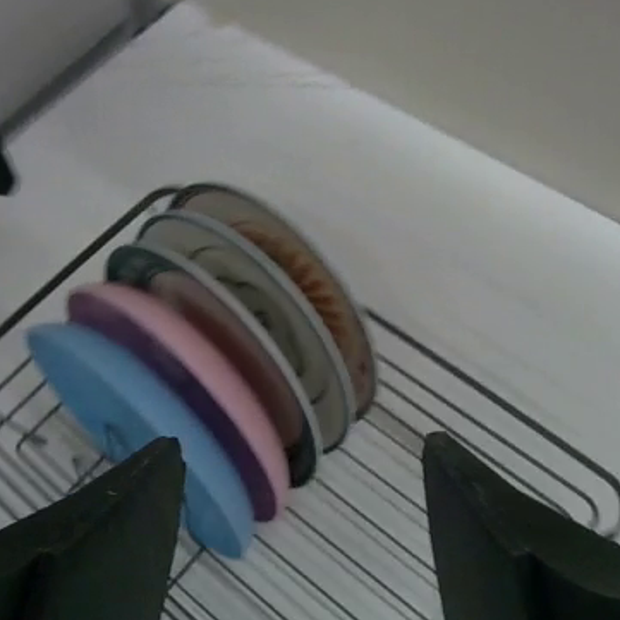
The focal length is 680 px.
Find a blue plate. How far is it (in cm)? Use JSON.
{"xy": [114, 397], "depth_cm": 39.0}
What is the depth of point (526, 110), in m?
0.596
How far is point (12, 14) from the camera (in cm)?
72.5
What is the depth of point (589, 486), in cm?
51.8
